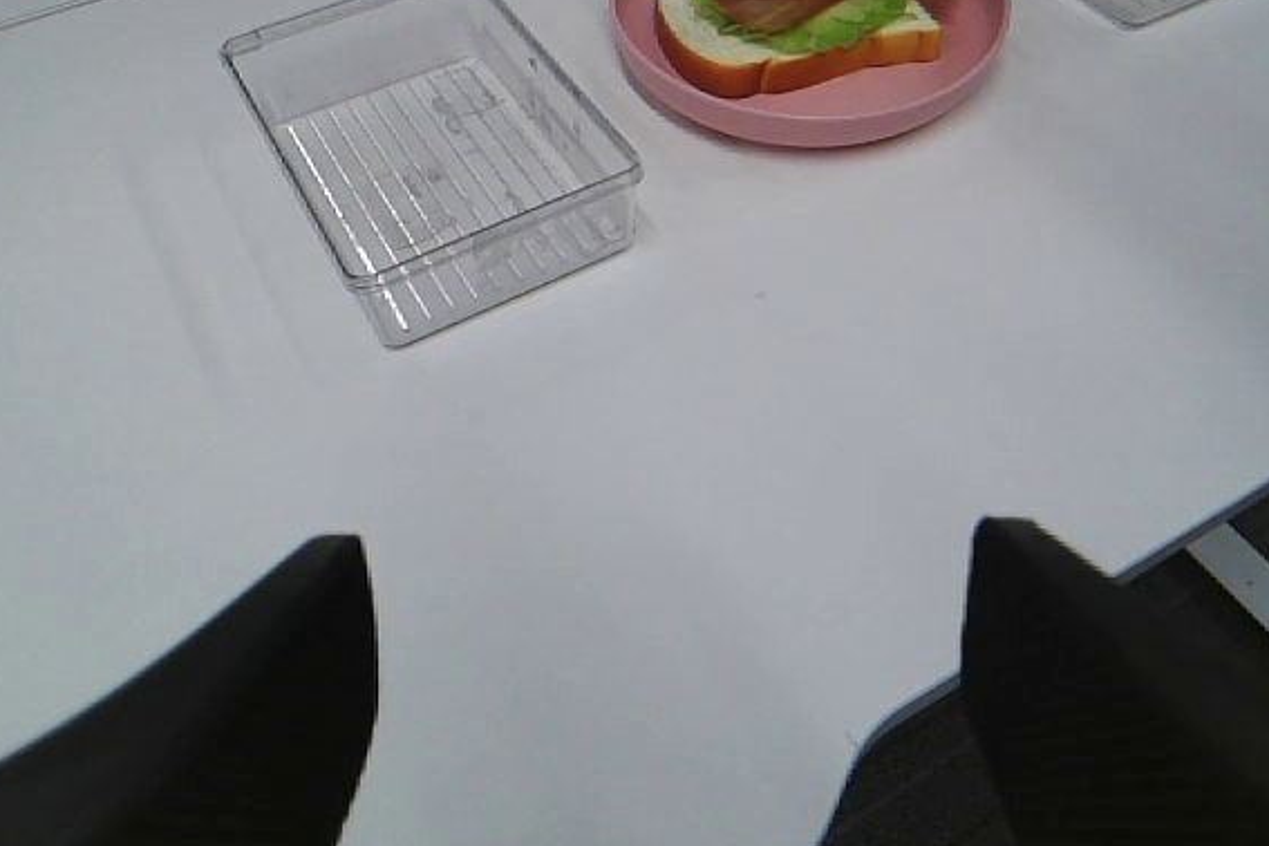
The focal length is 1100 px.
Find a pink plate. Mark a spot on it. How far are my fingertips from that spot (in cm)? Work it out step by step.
Where the fingertips would meet: pixel (659, 603), depth ~ 12.1 cm
Pink plate: pixel (876, 104), depth ~ 56.3 cm
Ahead = object depth - fingertip depth = 56.3 - 12.1 = 44.2 cm
Right of the fingertips ~ 11.0 cm
Down from the fingertips ~ -13.9 cm
Total distance = sqrt(ahead**2 + right**2 + down**2) = sqrt(44.2**2 + 11.0**2 + (-13.9)**2) = 47.6 cm
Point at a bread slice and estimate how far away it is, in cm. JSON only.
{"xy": [726, 66], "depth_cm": 55.7}
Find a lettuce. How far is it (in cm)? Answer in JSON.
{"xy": [867, 10], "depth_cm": 57.6}
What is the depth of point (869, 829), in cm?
103.4
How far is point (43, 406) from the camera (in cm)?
45.4
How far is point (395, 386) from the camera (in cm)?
45.6
